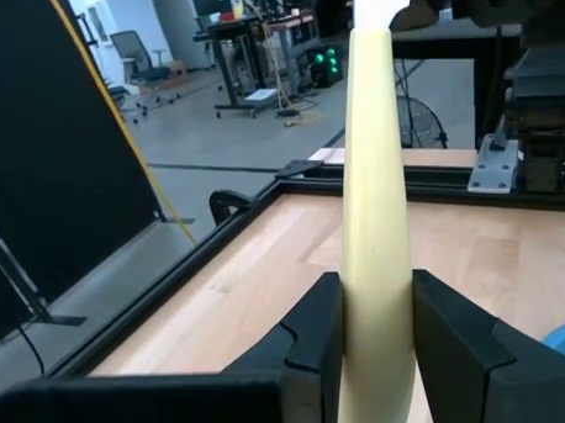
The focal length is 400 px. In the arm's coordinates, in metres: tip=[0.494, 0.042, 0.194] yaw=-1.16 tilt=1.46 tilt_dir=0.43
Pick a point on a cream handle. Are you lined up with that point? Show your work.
Cream handle: pixel (370, 174)
Going straight down, the gripper lands at: (370, 285)
Error right in the image: about 0.004 m
Error up in the image: about 0.015 m
Image right, in the arm's axes = (cos(yaw), sin(yaw)) = (cos(-1.16), sin(-1.16)) = (0.399, -0.917)
Image up, in the arm's axes = (-sin(yaw), cos(yaw)) = (0.917, 0.399)
Move = error right * image right + error up * image up = 0.004 * (0.399, -0.917) + 0.015 * (0.917, 0.399) = (0.015, 0.002) m
Target = tip + move = (0.494, 0.042) + (0.015, 0.002) = (0.509, 0.044) m
Length of the move = sqrt(0.015^2 + 0.002^2) = 0.015 m
Lined up (within 0.02 m)? 0.015 < 0.02, so yes
